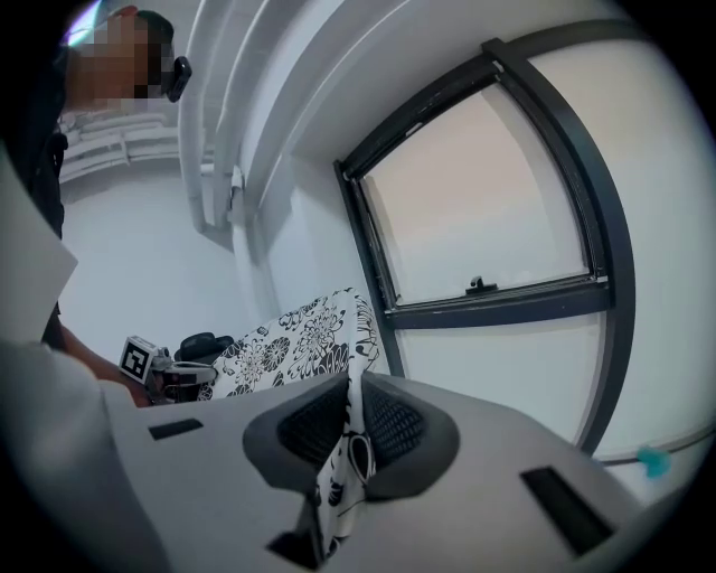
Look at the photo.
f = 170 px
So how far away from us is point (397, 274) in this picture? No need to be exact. 79 centimeters.
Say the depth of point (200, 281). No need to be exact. 101 centimeters.
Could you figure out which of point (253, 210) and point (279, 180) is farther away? Point (253, 210).
